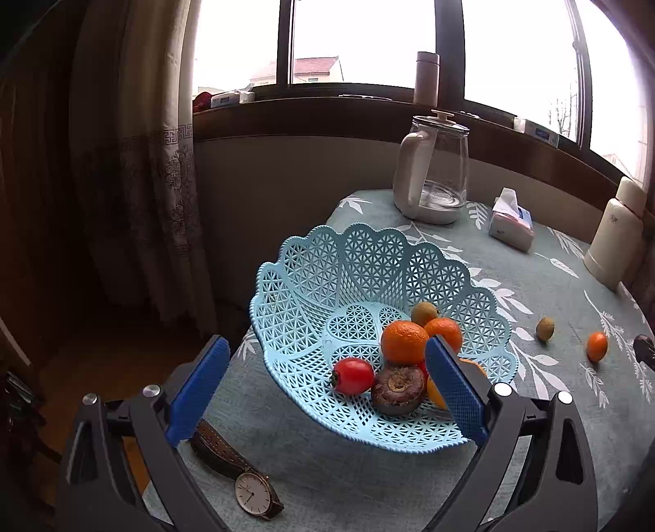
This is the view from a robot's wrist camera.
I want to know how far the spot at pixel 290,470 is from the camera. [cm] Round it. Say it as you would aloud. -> Twelve centimetres.
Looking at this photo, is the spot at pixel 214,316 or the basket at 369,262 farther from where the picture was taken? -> The spot at pixel 214,316.
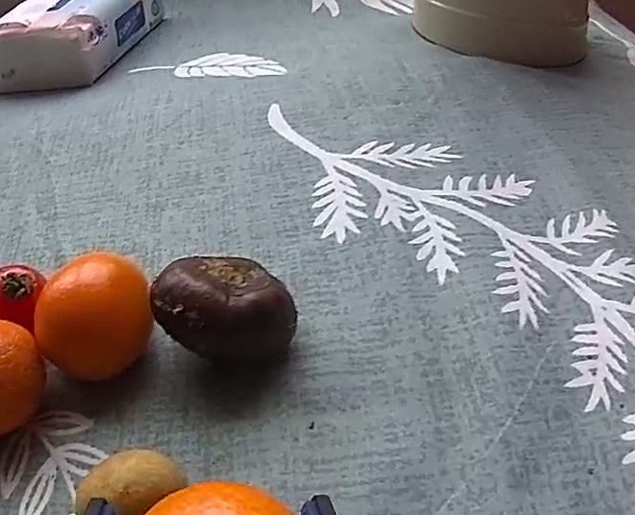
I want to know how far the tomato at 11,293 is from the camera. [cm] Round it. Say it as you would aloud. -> Eighteen centimetres.
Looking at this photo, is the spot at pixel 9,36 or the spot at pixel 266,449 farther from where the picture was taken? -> The spot at pixel 9,36.
